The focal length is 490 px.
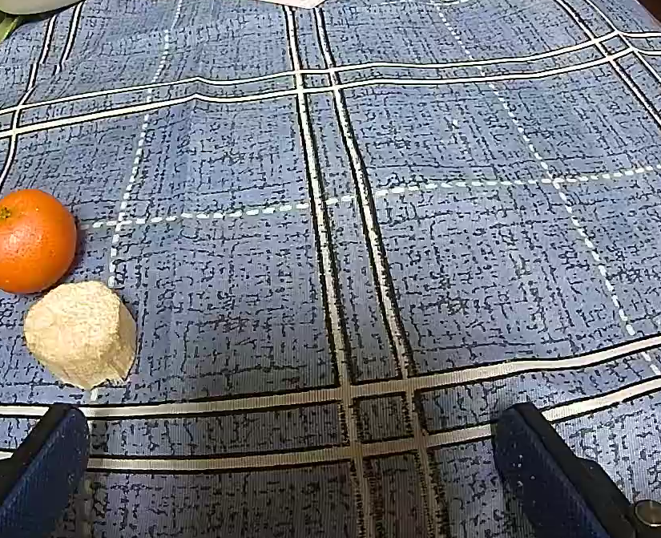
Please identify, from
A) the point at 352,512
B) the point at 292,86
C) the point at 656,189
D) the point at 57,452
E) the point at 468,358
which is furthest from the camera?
the point at 292,86

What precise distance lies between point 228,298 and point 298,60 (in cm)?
13.6

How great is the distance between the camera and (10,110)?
0.704ft

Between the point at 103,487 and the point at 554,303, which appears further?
the point at 554,303

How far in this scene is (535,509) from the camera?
0.086 meters

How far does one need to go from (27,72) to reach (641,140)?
326 mm

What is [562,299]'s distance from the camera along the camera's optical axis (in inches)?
5.34

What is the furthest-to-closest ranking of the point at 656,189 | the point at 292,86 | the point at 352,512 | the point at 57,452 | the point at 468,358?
1. the point at 292,86
2. the point at 656,189
3. the point at 468,358
4. the point at 352,512
5. the point at 57,452

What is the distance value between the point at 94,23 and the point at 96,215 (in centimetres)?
19.2

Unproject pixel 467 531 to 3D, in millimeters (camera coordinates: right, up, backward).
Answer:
(33, -61, -100)

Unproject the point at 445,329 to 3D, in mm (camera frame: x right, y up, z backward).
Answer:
(32, -17, -133)

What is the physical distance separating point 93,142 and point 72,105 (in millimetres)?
39

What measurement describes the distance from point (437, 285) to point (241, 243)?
0.062 m

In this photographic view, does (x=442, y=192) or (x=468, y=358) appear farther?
(x=442, y=192)

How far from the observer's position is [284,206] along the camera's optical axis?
164mm

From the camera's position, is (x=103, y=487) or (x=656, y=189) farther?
(x=656, y=189)

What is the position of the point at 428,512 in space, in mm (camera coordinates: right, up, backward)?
(24, -57, -104)

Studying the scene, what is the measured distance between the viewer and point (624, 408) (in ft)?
0.365

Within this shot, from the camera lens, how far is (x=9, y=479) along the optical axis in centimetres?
6.8

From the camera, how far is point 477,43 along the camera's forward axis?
0.228 meters

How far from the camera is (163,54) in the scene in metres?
0.235

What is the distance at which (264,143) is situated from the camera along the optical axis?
0.183 meters

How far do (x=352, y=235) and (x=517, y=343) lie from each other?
61 millimetres
